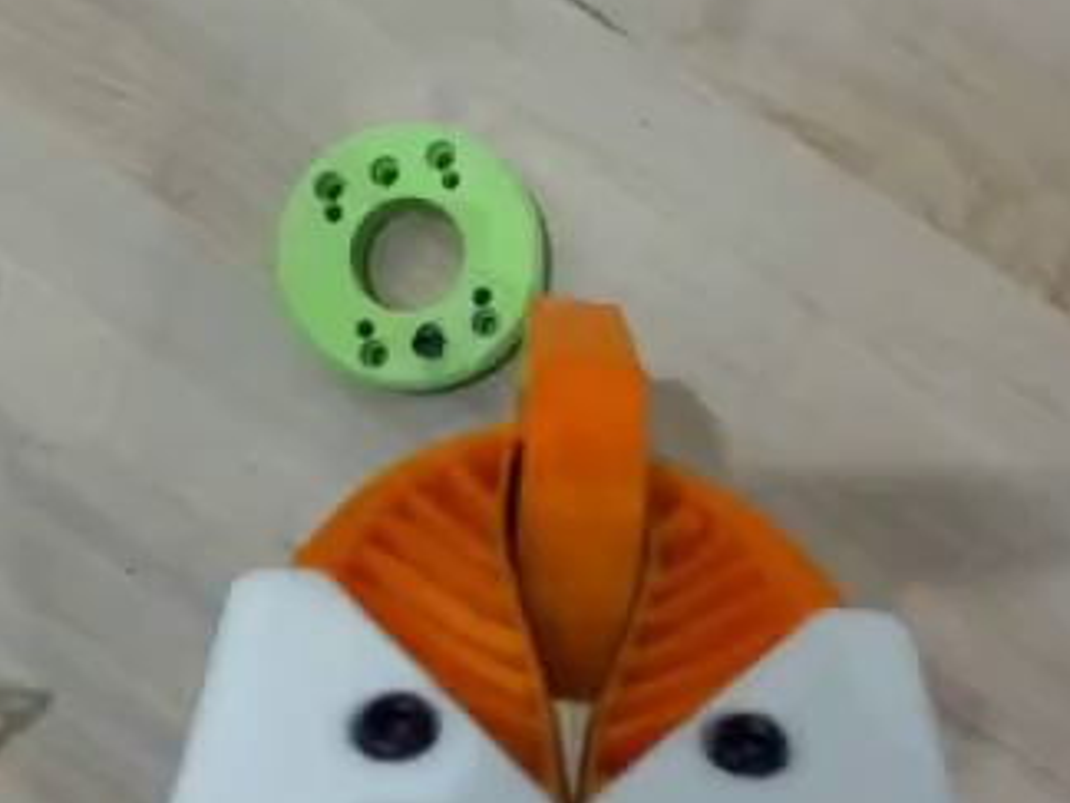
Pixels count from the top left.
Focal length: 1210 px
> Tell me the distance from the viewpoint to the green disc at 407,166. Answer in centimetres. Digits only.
39.6
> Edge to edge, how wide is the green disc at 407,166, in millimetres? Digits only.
87
